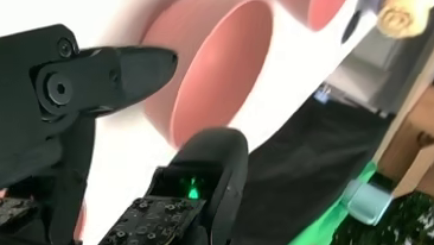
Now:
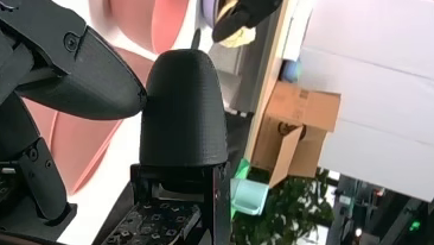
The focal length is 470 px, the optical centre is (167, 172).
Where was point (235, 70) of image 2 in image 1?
[385, 64]
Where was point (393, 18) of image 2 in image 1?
out of view
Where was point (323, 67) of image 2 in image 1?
out of view
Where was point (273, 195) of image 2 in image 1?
[391, 207]
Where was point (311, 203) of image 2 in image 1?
[432, 226]
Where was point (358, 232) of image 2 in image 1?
out of view
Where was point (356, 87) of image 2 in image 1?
out of view
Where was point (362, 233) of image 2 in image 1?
out of view
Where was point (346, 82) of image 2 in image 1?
out of view
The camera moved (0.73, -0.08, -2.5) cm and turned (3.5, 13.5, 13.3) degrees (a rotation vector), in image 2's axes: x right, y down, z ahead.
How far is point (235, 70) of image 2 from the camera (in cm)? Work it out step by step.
In image 1: (385, 64)
Lens distortion: small
With the camera's turn undone = (385, 64) rotated by (-3.5, -13.5, -13.3) degrees = (236, 69)
Parallax in x = 236 - 235 = 1 px, too small to triangulate
Depth ≈ 184.0 cm
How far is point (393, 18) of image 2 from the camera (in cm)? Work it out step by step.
In image 1: out of view, so can't triangulate
Depth ≈ 185.8 cm
